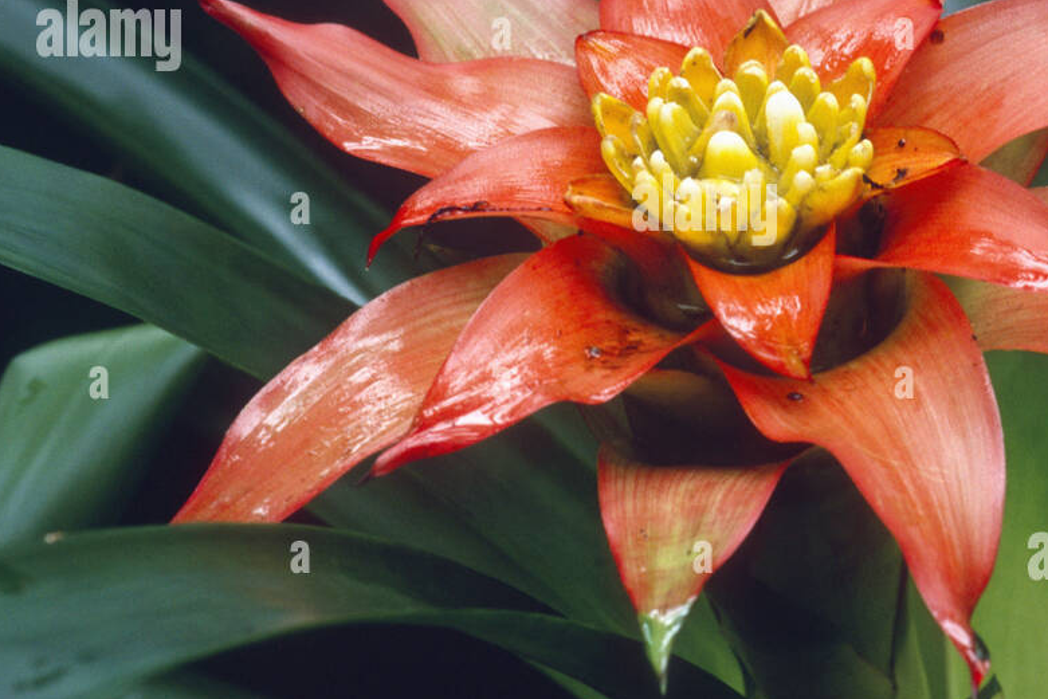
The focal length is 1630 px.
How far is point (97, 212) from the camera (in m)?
0.186
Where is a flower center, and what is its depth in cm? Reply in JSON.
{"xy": [741, 148], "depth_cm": 15.9}
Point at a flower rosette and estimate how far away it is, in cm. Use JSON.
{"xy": [745, 224], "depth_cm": 15.8}
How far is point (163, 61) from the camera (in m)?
0.225
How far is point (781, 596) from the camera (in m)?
0.175
